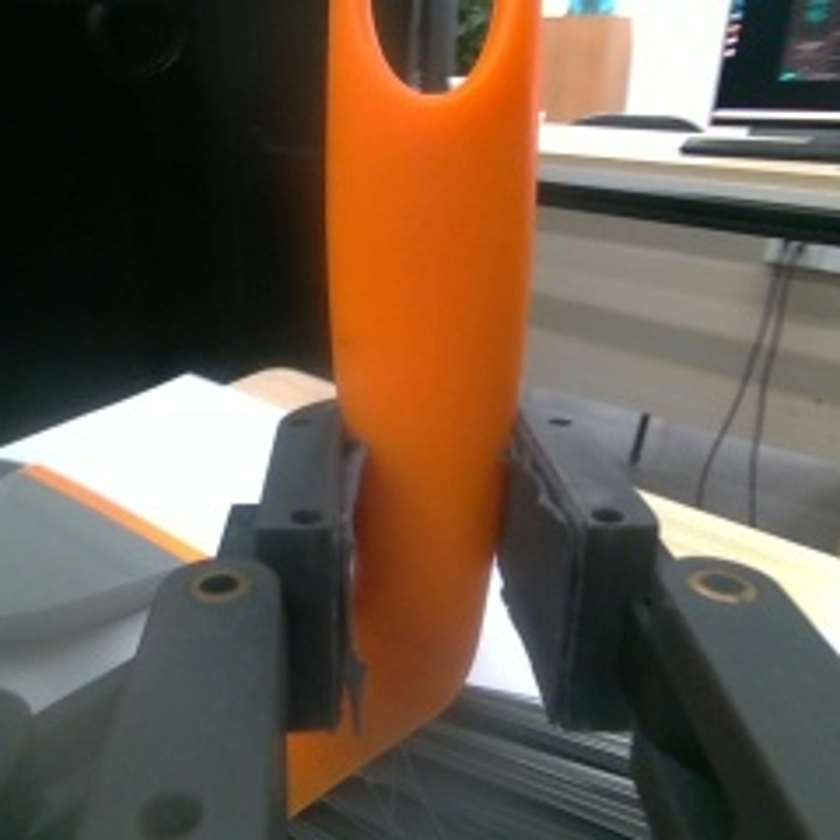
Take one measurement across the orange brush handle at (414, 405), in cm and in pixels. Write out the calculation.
Actual size ≈ 2.1 cm
Edge pixels: (339, 401), (511, 411)
Size in pixels = √((511 − 339)² + (411 − 401)²) = 172 px
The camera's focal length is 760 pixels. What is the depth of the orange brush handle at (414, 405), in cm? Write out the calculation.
Depth = focal length × actual size ÷ size in pixels = 760 × 2.1 ÷ 172 = 9.3 cm
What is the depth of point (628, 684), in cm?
7.4
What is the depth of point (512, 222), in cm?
8.3
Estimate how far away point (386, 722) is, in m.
0.114
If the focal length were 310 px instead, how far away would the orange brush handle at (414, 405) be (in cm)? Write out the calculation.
Depth = focal length × actual size ÷ size in pixels = 310 × 2.1 ÷ 172 = 3.8 cm
